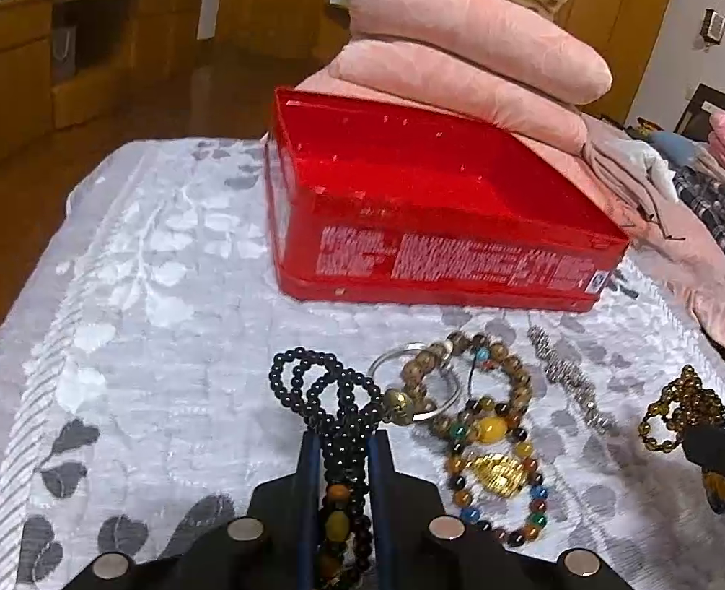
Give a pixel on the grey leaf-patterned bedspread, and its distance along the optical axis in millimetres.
(142, 286), 224 mm
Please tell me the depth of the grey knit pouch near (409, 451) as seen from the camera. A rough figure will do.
Not in view
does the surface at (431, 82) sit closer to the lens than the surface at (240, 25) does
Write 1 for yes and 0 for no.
1
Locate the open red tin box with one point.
(438, 214)
